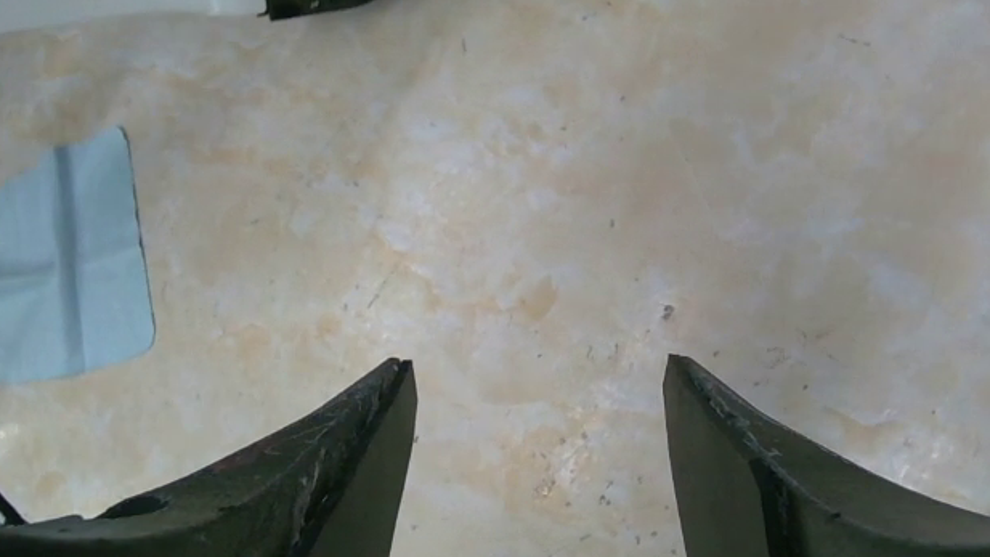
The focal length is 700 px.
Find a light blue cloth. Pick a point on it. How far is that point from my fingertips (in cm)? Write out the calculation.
Where the fingertips would meet: at (538, 370), depth ≈ 14.9 cm
Light blue cloth: at (58, 286), depth ≈ 40.5 cm
Forward = object depth - fingertip depth = 40.5 - 14.9 = 25.6 cm
Right of the fingertips ≈ -29.0 cm
Down from the fingertips ≈ -1.3 cm
Straight-line distance = √(forward² + right² + down²) = √(25.6² + (-29.0)² + (-1.3)²) = 38.7 cm
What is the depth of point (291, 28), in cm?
36.2
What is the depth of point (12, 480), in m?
0.410
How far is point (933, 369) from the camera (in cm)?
25.3
